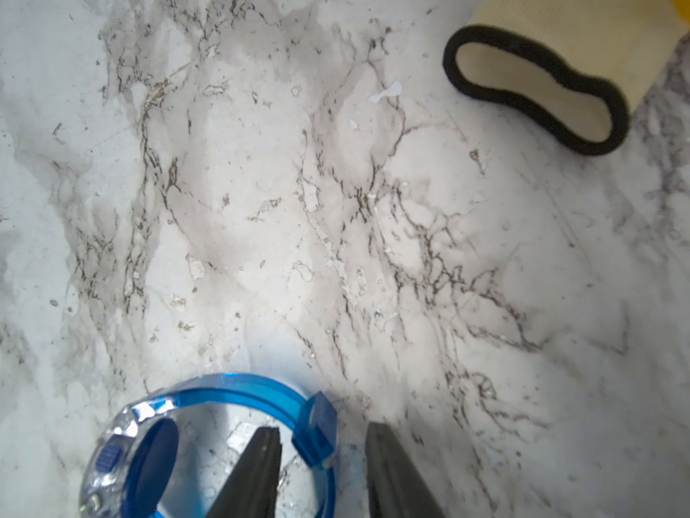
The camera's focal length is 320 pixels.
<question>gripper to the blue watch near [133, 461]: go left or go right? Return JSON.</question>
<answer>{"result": "left"}</answer>
